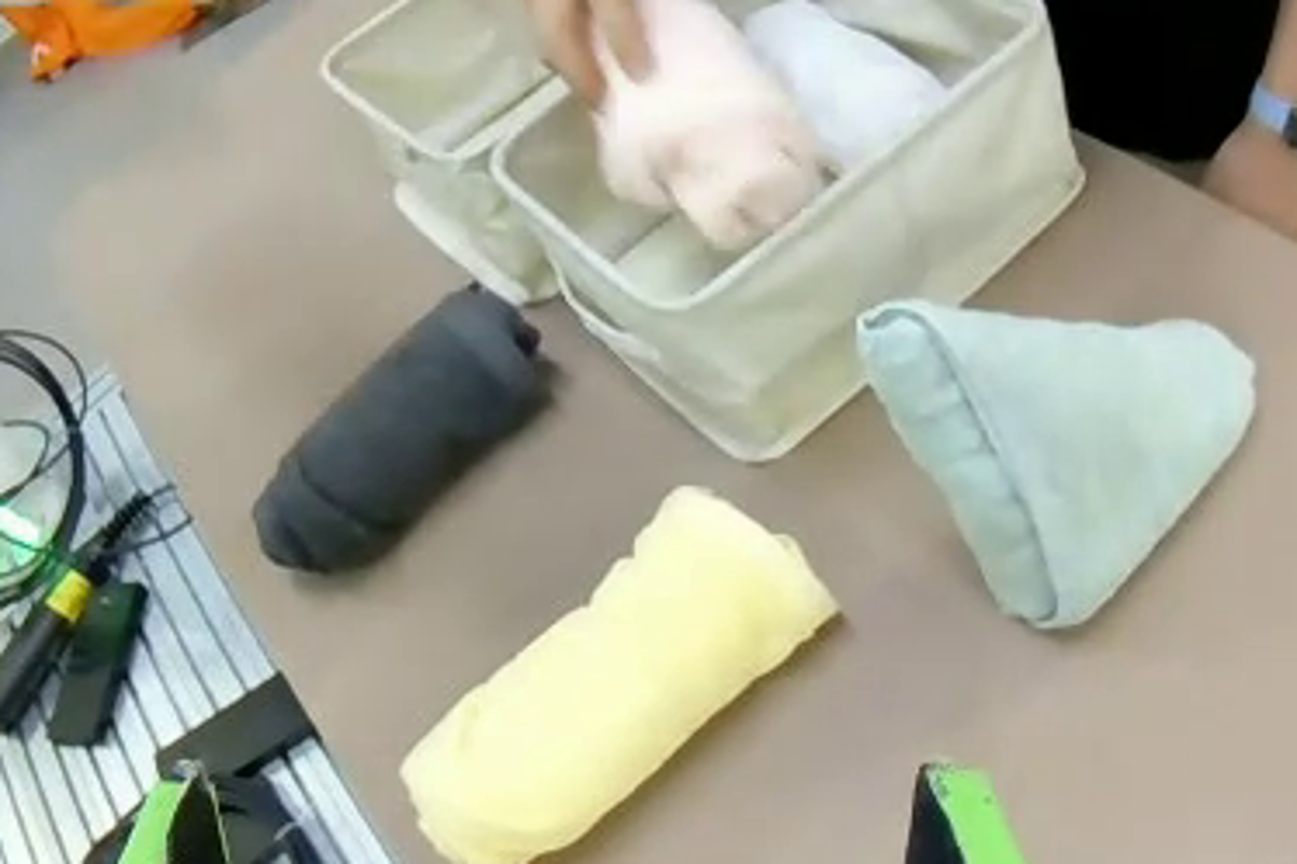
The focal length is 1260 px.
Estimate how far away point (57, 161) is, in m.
3.251
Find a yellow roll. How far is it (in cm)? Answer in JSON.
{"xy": [712, 602], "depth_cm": 58.9}
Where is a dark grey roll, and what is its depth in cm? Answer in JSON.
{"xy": [459, 383], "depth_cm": 75.0}
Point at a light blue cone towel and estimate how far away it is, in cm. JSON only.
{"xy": [1069, 438], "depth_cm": 50.2}
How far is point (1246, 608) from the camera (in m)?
0.538
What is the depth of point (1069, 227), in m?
0.705
